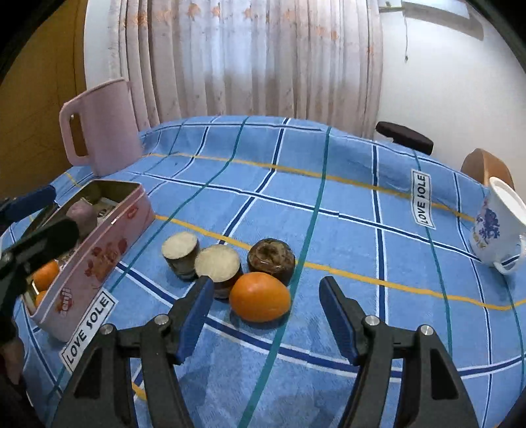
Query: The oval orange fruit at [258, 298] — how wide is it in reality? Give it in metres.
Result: 0.041 m
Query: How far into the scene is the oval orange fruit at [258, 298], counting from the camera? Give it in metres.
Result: 0.122 m
